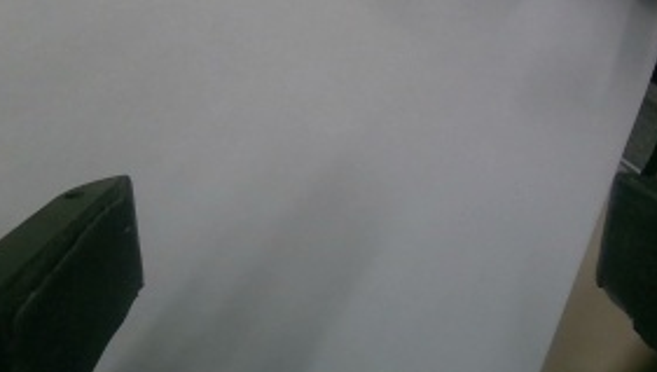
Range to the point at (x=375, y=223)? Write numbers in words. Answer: six inches
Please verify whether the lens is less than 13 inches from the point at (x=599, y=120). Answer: yes
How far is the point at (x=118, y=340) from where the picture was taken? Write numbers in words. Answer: five inches
